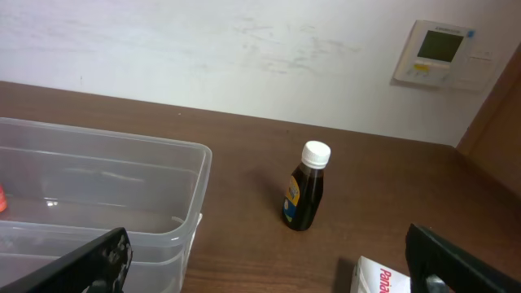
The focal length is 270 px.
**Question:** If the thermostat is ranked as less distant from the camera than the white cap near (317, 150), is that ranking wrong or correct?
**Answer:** Wrong.

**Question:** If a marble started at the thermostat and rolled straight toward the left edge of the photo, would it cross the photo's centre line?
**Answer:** Yes.

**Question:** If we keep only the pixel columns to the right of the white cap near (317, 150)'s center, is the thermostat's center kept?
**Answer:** Yes.

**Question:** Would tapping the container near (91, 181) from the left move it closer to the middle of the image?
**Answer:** Yes.

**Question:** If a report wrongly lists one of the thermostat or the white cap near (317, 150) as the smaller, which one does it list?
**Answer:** The thermostat.

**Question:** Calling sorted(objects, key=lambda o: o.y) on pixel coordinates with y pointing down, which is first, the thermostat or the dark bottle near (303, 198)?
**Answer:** The thermostat.

